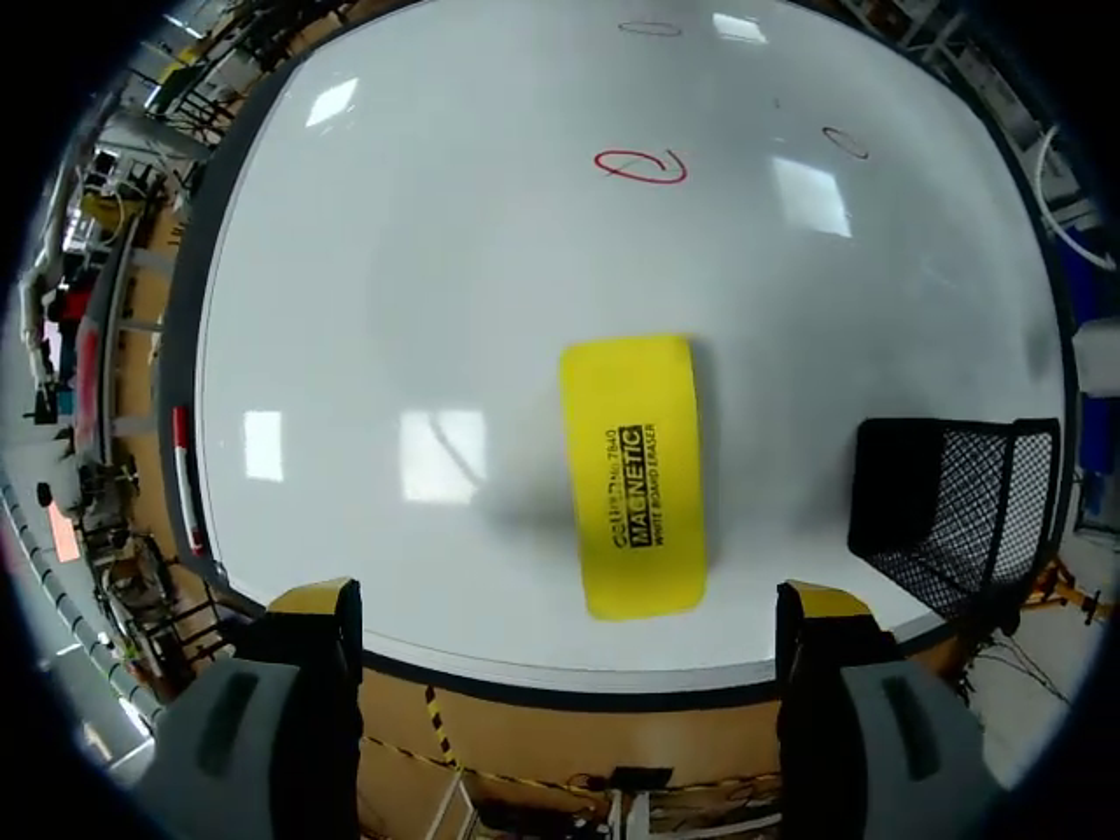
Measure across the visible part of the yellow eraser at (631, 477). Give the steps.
Physical size ≈ 4.7 cm
Edges: (573, 483), (701, 471)
Size in pixels = √((701 - 573)² + (483 - 471)²) = 129 px
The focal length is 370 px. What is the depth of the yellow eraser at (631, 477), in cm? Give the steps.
Depth = focal length × physical size / size in pixels = 370 × 4.7 / 129 = 13.5 cm
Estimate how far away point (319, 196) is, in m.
0.169
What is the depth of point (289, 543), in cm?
18.4
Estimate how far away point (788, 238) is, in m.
0.143
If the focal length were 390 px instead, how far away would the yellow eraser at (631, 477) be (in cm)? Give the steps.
Depth = focal length × physical size / size in pixels = 390 × 4.7 / 129 = 14.2 cm
